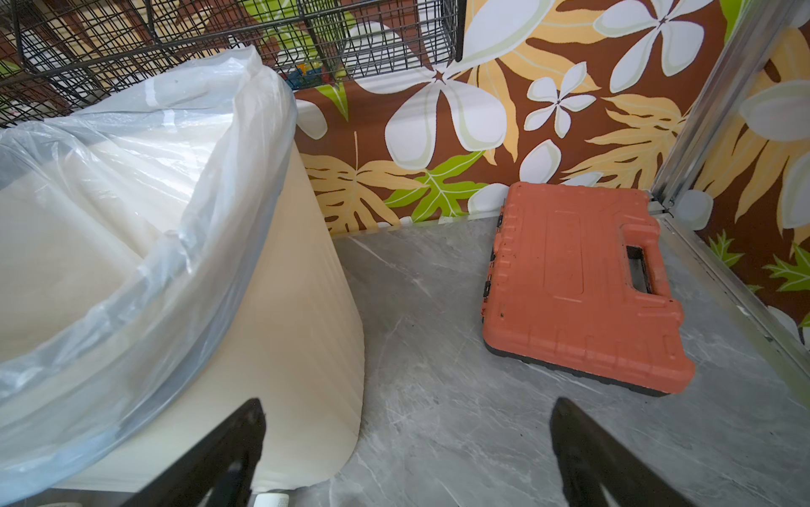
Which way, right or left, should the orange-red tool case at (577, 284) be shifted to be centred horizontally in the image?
left

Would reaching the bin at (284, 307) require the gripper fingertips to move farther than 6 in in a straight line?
no

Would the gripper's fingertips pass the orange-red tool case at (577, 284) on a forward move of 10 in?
yes

